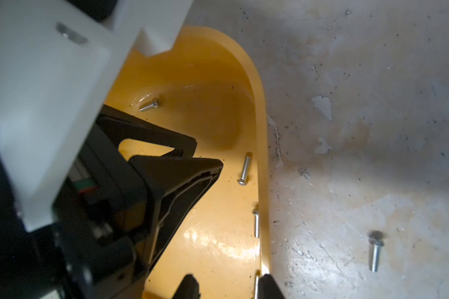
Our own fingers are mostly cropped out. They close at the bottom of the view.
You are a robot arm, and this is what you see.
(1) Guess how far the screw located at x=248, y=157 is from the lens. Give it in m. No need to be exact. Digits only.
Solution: 0.19
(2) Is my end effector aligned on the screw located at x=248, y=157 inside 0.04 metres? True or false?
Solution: True.
